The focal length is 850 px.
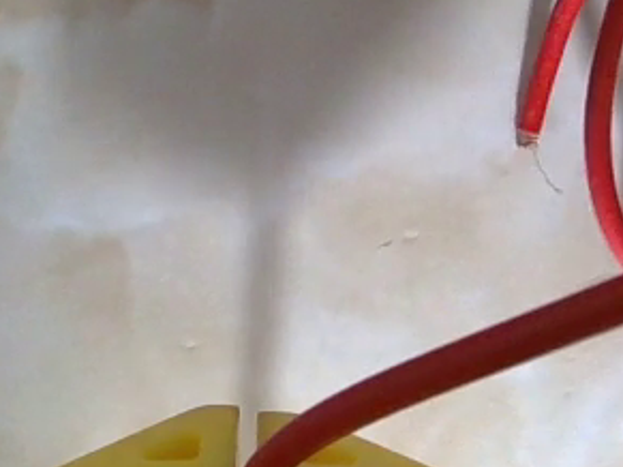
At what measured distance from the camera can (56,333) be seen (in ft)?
0.356

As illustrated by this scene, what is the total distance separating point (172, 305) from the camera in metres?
0.111

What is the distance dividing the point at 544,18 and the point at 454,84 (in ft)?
0.053

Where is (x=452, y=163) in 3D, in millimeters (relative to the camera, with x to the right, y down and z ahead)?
(19, -10, 116)

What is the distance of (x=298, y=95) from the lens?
0.368 ft

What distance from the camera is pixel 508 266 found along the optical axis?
0.119m

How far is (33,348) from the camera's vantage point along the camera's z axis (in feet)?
0.355

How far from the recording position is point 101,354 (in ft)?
0.360

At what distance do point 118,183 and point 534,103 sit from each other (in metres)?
0.058

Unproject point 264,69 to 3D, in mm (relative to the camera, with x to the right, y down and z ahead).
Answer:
(-6, -22, 111)

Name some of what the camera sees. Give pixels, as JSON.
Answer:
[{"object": "red cable", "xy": [598, 305]}]

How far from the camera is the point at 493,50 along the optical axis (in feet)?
0.382

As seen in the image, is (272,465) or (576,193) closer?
(272,465)

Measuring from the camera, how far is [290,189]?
113 millimetres

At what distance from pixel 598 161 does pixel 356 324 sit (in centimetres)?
4.0

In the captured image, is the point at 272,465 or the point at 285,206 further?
the point at 285,206

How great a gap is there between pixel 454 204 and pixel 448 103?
14 millimetres
